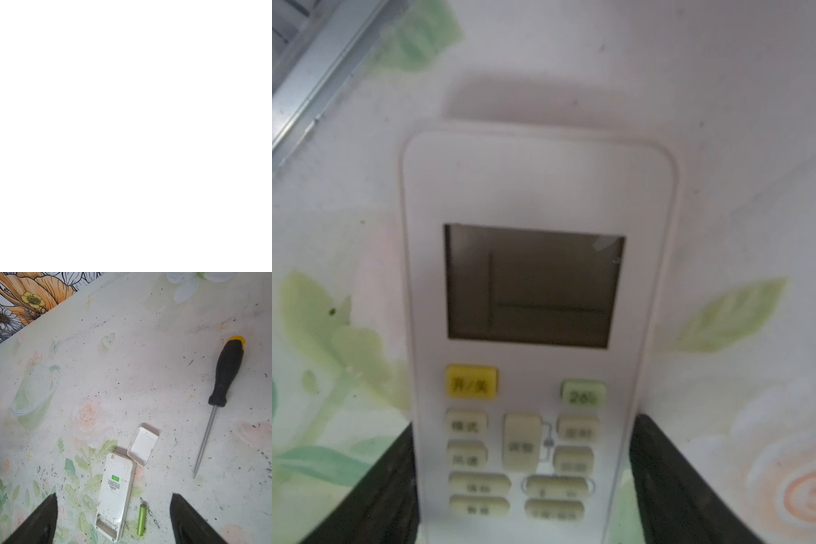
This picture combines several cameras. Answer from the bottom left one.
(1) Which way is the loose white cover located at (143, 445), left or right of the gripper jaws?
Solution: right
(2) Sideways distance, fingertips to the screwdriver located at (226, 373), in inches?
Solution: right: 5.9 in
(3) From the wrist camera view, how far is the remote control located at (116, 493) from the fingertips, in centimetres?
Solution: approx. 18.6 cm
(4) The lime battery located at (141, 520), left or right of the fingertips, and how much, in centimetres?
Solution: right: 4.6 cm
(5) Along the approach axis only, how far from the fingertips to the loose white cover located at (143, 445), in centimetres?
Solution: approx. 15.2 cm
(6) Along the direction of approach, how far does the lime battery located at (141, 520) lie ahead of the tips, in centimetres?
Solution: approx. 8.7 cm
